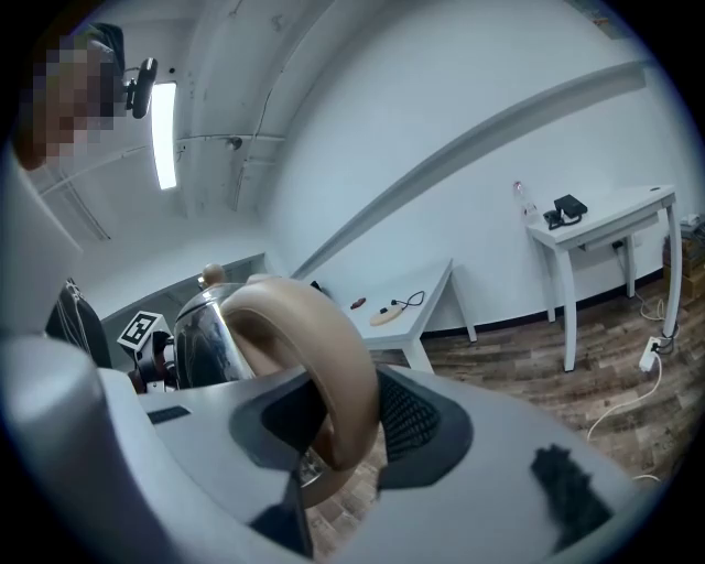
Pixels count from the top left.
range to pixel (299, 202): 181 cm
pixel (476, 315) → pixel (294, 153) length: 245 cm
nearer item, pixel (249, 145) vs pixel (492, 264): pixel (492, 264)
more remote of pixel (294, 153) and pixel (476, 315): pixel (294, 153)
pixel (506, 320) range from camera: 102 cm
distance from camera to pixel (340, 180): 136 cm
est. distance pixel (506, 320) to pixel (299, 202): 236 cm
